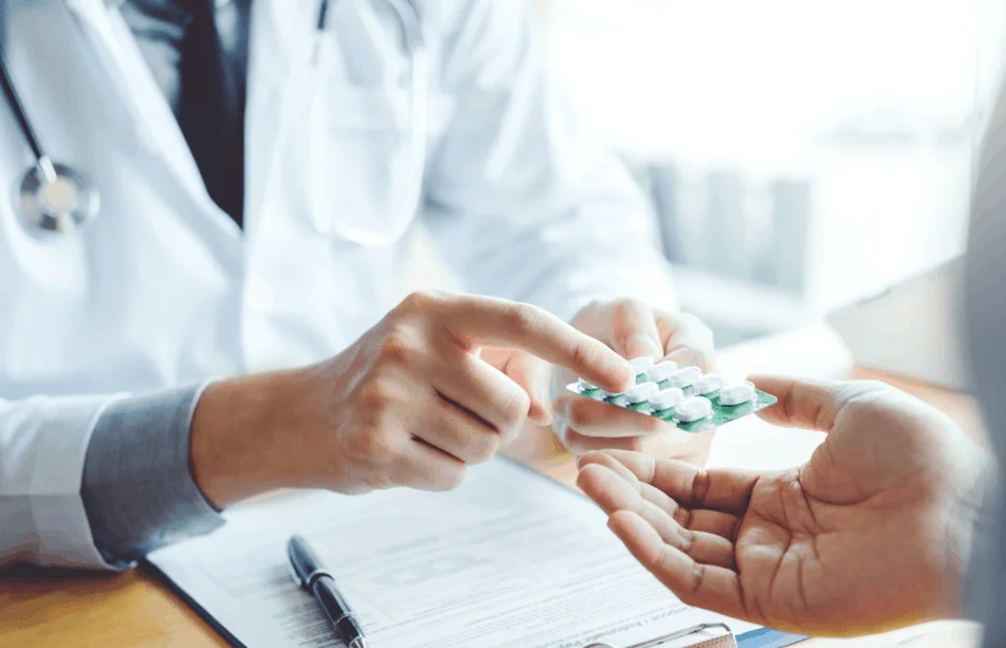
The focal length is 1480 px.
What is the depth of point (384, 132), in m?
0.923
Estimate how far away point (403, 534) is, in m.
0.716
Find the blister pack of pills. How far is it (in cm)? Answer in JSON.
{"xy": [682, 395], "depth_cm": 63.6}
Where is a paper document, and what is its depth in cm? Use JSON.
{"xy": [432, 569], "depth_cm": 67.5}
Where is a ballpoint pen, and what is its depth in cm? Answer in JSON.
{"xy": [324, 592], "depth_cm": 64.4}
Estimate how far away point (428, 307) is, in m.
0.648
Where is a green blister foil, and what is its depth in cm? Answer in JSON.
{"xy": [693, 426], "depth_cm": 61.4}
